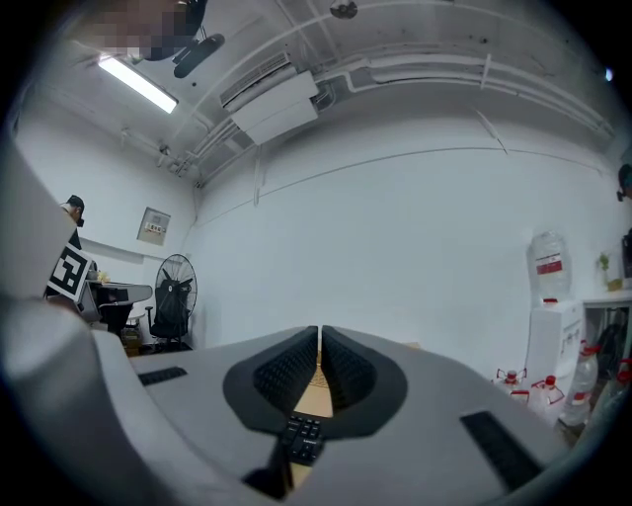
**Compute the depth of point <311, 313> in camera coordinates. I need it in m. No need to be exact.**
1.02 m

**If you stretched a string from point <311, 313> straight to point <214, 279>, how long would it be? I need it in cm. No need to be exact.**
133 cm

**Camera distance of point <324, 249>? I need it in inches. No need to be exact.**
43 in

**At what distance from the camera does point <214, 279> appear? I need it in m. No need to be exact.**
1.56 m

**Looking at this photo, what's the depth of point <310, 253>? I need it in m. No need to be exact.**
1.12 m

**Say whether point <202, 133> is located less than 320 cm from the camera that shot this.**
Yes

